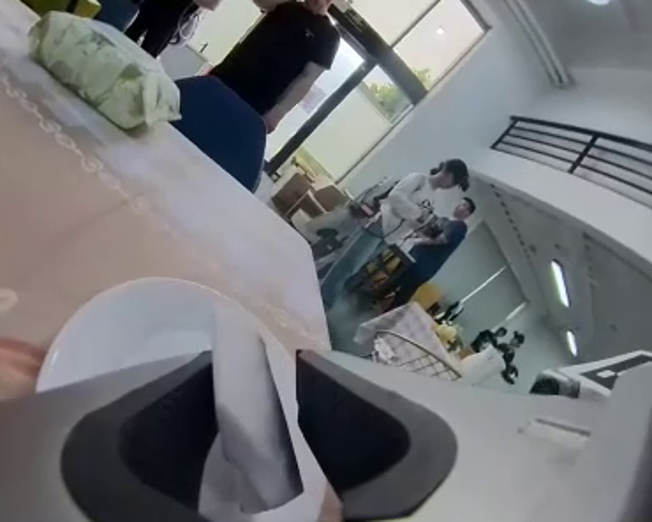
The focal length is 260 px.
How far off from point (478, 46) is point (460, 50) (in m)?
0.280

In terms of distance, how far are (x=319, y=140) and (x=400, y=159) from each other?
1243mm

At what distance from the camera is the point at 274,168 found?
12.403ft

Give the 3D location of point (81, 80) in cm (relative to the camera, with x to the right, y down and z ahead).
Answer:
(-22.5, -17.1, 14.9)

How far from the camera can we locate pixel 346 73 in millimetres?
3378

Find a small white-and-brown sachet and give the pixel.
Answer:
(256, 464)

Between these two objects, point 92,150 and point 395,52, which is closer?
point 92,150

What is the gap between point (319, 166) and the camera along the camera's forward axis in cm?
390.2

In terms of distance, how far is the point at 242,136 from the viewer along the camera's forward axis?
0.704 m

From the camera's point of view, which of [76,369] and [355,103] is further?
[355,103]

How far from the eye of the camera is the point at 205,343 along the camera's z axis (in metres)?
0.143

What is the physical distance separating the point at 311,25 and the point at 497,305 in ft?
20.218

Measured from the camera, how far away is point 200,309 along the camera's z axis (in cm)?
15.0

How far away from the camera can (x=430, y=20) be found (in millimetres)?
3064

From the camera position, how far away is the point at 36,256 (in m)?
0.080

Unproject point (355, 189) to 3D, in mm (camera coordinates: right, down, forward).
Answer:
(456, -1057, 3967)

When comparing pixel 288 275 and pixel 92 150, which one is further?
pixel 288 275

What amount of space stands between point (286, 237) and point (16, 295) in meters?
0.318
